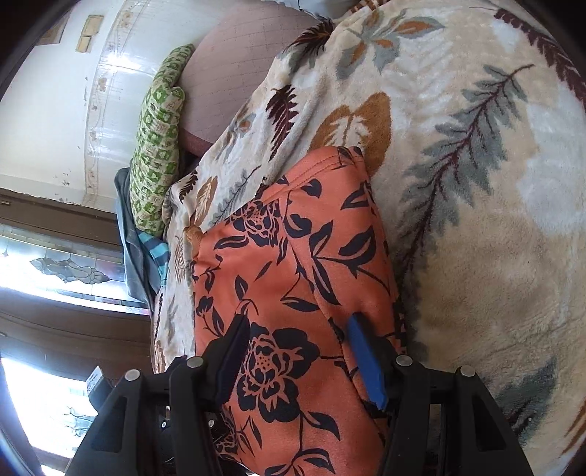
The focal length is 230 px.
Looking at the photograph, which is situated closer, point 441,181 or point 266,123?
point 441,181

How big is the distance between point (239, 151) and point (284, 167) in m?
0.169

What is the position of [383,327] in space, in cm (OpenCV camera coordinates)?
(4.2, 3.4, 10.1)

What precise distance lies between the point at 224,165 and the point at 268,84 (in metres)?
0.183

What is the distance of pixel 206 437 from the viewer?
45 millimetres

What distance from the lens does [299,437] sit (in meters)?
0.093

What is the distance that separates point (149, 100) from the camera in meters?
0.359

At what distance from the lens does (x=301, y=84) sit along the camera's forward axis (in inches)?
10.07

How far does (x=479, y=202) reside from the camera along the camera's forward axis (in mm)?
94

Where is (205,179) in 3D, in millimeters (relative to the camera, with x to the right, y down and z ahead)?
(-224, -191, 493)

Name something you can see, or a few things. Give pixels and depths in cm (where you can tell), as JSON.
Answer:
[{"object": "window", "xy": [55, 271]}, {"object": "garment", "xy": [293, 256], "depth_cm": 15.4}]

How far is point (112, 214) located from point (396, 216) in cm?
152.0

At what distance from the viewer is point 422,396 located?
0.179 ft

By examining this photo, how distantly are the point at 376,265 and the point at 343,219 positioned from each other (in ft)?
0.108

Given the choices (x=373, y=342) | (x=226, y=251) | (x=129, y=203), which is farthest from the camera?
(x=129, y=203)

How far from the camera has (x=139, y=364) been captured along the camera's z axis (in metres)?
0.884

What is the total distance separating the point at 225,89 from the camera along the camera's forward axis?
394mm

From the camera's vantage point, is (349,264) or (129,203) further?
(129,203)
